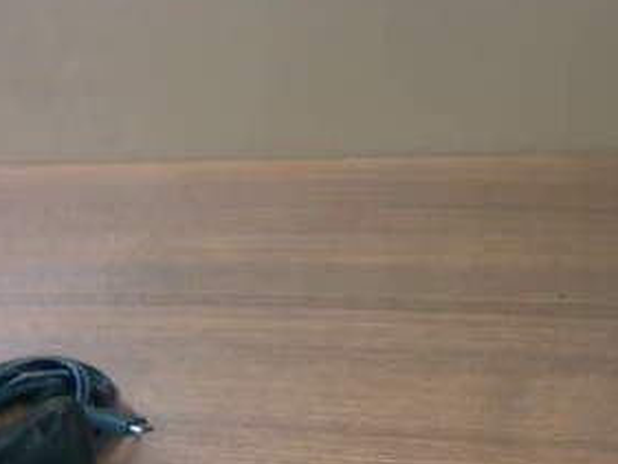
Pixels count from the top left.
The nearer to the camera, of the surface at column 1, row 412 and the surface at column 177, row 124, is the surface at column 1, row 412.
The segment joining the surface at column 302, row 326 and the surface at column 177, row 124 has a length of 324mm.
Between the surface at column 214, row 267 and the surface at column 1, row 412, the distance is 159mm.
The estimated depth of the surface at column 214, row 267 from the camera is 526mm.
